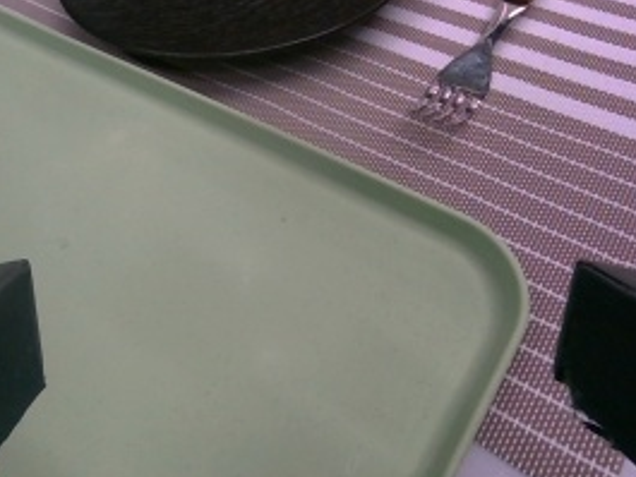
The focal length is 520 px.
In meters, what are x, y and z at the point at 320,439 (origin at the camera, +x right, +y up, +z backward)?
(0.000, -0.065, -0.168)

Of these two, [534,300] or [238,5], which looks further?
[238,5]

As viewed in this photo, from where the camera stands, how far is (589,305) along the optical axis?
0.09 metres

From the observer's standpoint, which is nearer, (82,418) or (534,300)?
(82,418)

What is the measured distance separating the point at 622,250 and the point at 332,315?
11.2 centimetres

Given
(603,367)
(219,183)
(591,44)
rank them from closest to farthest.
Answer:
(603,367), (219,183), (591,44)

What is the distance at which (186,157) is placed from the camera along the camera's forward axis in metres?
0.23

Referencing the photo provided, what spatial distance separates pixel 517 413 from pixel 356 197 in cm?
9.6

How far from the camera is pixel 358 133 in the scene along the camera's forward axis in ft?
0.79

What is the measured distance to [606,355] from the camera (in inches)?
3.47

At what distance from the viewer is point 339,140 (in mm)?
239

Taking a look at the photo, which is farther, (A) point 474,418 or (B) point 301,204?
(B) point 301,204

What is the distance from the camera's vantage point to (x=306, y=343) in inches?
7.29

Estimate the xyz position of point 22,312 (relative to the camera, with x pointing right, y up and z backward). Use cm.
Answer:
(-4.7, -1.2, -7.7)

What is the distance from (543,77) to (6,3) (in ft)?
1.00

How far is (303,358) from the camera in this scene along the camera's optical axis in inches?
7.18

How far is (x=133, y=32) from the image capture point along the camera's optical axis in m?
0.25

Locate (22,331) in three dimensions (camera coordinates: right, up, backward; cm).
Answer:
(-4.6, -1.5, -7.6)

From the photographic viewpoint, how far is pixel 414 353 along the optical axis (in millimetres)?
184

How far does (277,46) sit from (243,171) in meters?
0.06

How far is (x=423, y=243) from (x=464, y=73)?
0.10m

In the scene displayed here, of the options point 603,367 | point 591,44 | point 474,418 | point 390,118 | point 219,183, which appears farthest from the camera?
point 591,44

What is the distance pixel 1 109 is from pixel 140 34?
8.1 cm
